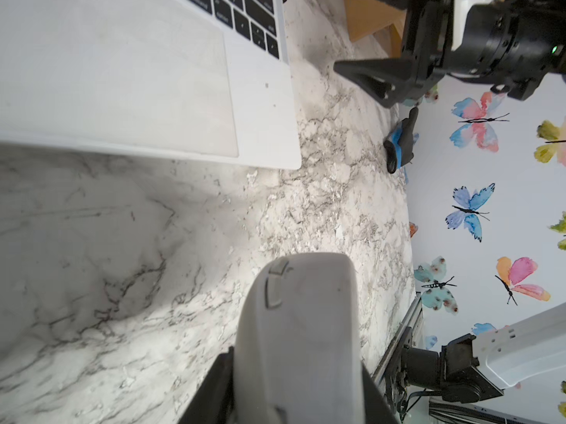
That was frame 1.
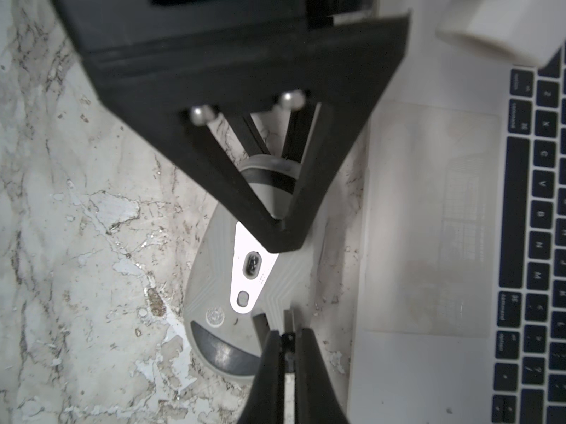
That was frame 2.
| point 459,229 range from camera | 152 mm. |
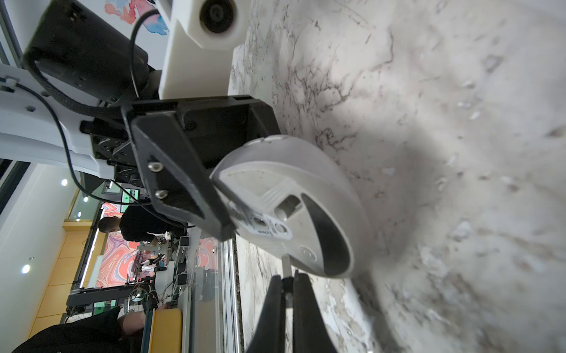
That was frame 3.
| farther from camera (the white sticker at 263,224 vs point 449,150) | The white sticker at 263,224. |
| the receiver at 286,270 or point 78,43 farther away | Point 78,43. |
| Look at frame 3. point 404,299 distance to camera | 77 mm. |
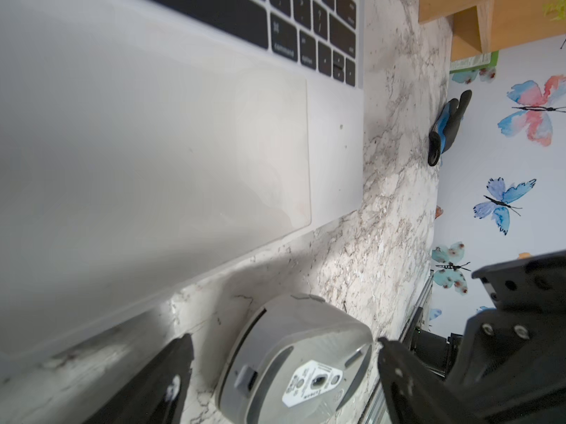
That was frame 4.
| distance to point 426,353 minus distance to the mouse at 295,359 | 372 mm. |
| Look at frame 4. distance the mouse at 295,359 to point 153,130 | 104 mm. |
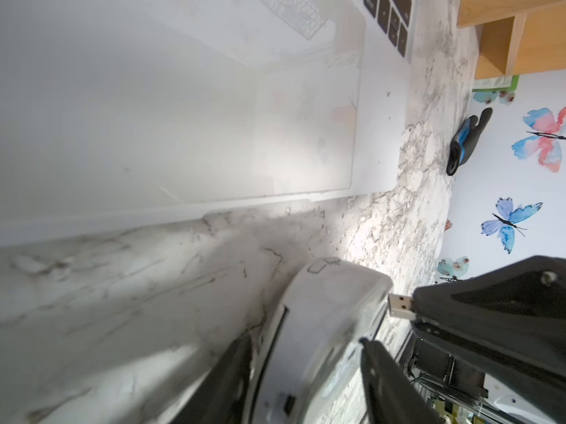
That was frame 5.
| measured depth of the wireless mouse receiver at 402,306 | 95 mm. |
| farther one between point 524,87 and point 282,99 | Point 524,87. |
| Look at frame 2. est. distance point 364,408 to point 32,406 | 201 mm. |
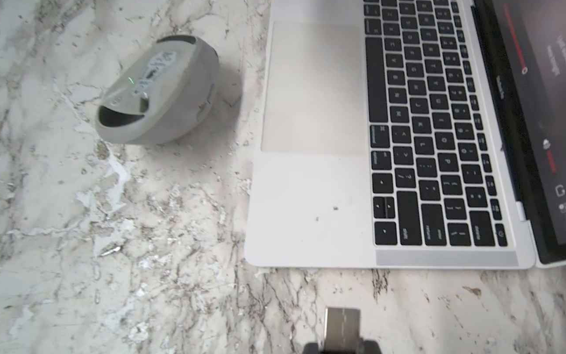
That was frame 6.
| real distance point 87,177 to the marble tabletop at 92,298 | 89 mm. |
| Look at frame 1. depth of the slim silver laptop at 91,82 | 120 mm. |
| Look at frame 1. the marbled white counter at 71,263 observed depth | 112 mm. |
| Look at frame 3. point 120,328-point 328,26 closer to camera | Point 328,26. |
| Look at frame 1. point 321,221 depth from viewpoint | 301 mm. |
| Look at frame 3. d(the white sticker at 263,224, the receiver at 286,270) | 24 mm. |
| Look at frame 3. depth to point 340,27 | 124 mm. |
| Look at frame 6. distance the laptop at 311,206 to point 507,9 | 247 mm. |
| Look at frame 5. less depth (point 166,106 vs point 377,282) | Point 166,106. |
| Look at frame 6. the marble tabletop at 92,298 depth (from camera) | 220 mm. |
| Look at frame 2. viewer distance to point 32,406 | 144 mm. |
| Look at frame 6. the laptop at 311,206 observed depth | 219 mm. |
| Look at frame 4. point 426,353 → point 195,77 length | 597 mm. |
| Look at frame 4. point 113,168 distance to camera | 75 mm. |
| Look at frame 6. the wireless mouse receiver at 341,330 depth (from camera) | 90 mm. |
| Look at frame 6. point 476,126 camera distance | 232 mm. |
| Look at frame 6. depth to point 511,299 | 183 mm. |
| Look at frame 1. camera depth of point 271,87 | 229 mm. |
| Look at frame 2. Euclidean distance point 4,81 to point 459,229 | 298 mm. |
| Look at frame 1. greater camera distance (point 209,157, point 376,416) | Point 209,157. |
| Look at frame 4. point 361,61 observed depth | 196 mm. |
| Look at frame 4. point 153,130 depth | 83 mm. |
